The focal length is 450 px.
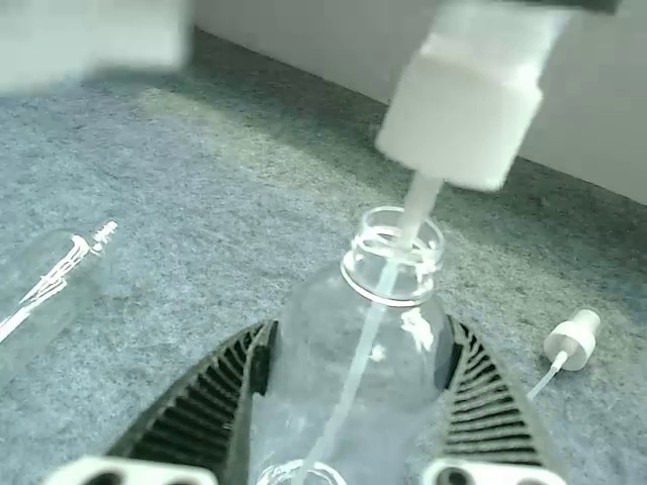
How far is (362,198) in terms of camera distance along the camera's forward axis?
365 millimetres

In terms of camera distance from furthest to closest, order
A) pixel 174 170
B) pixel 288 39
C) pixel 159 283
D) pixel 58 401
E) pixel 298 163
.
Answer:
1. pixel 288 39
2. pixel 298 163
3. pixel 174 170
4. pixel 159 283
5. pixel 58 401

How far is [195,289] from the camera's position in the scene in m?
0.271

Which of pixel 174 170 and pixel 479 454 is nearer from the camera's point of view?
pixel 479 454

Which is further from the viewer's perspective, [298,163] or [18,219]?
[298,163]

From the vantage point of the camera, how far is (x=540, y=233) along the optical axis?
35.5cm

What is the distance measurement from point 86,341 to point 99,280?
44 millimetres

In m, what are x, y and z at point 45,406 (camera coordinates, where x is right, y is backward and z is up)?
(-0.131, -0.207, -0.074)

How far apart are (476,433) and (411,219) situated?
0.044m

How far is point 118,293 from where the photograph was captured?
262 mm

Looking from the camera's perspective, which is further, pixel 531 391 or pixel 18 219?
pixel 18 219

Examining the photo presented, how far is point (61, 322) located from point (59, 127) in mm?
228

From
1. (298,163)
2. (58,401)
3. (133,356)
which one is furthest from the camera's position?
(298,163)

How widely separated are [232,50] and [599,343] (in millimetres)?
533

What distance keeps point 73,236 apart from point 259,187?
133 mm

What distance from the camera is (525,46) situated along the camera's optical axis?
0.070 m

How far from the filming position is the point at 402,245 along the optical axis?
99 mm

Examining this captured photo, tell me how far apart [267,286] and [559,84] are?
1.054 feet

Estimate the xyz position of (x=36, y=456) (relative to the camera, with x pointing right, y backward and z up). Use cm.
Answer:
(-12.5, -19.0, -8.9)

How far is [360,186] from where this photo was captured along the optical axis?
0.378 metres

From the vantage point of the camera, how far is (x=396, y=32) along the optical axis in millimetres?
477

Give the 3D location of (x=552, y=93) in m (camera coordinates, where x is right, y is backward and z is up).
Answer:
(0.197, -0.414, 0.136)

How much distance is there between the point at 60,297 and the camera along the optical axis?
25.5cm
